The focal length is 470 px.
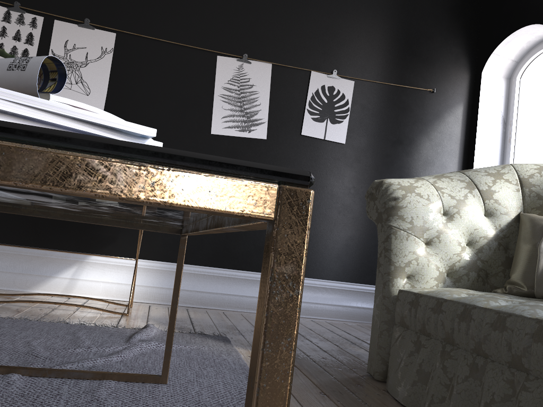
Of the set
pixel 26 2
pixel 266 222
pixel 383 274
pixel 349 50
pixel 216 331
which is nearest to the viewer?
pixel 266 222

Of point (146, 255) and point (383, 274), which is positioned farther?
point (146, 255)

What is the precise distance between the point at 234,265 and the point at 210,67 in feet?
5.37

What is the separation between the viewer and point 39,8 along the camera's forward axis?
141 inches

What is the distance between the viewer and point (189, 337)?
2482 millimetres

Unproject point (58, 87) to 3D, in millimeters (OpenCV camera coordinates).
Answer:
(-258, -152, 569)

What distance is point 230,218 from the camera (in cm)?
49

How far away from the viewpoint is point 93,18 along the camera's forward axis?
3.68 m

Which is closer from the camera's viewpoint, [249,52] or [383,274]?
[383,274]

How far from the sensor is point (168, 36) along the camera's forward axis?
150 inches

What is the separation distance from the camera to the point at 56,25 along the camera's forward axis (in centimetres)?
361

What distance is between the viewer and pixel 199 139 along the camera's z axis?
3.82 m

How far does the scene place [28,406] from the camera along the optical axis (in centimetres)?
130

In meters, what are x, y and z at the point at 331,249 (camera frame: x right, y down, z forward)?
(0.51, 0.31, 4.03)

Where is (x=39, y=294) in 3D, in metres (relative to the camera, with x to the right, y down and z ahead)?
(-1.56, 0.55, 3.17)

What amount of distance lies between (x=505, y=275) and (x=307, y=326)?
159cm

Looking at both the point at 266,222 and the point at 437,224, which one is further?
the point at 437,224

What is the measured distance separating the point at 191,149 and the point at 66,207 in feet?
9.08

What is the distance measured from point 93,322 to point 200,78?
214 cm

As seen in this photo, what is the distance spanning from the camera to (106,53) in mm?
3684

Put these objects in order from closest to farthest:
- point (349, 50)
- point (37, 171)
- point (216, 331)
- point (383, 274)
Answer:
1. point (37, 171)
2. point (383, 274)
3. point (216, 331)
4. point (349, 50)

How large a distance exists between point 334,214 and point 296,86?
116 centimetres

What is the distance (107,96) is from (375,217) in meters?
2.43
